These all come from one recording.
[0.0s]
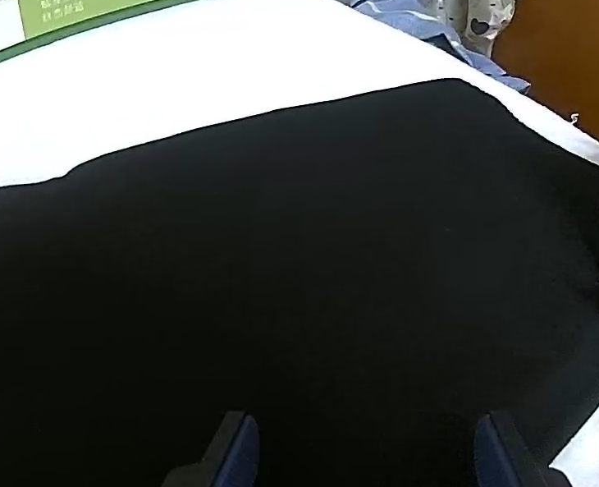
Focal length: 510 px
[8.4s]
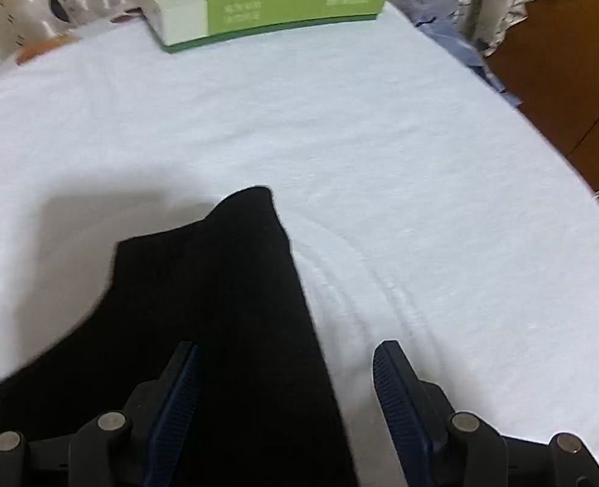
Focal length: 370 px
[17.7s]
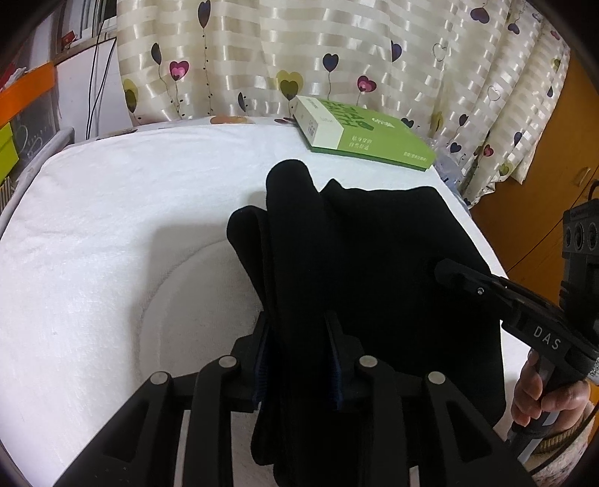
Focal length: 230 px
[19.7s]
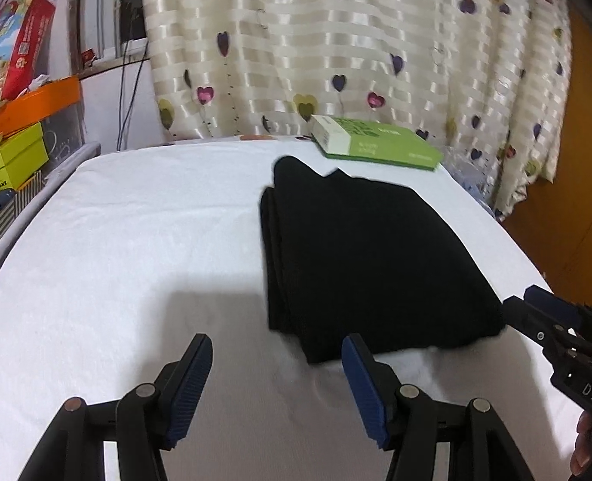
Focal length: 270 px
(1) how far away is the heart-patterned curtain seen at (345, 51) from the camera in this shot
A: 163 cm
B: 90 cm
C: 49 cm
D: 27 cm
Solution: C
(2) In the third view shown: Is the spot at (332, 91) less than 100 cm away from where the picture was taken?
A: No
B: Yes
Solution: B
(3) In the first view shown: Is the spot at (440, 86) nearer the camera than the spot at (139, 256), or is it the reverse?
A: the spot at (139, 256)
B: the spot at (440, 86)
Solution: A
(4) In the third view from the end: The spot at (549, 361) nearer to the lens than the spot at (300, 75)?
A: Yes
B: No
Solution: A
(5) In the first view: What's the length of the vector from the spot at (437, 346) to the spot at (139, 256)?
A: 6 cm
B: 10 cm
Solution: B
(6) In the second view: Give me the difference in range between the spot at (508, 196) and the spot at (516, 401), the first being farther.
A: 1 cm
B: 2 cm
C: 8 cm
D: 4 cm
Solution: C
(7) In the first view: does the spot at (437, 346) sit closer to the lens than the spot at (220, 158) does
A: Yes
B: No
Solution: A
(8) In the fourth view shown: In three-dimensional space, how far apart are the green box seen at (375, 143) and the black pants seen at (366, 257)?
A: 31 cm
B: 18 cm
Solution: A
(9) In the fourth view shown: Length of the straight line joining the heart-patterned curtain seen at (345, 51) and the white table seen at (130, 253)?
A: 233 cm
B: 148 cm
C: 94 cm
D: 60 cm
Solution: D
